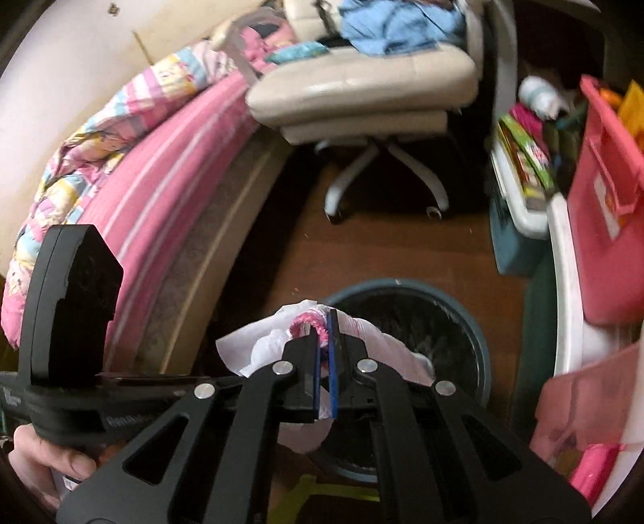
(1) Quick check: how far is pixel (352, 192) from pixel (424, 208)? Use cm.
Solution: 26.1 centimeters
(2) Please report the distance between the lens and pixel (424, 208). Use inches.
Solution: 28.9 inches
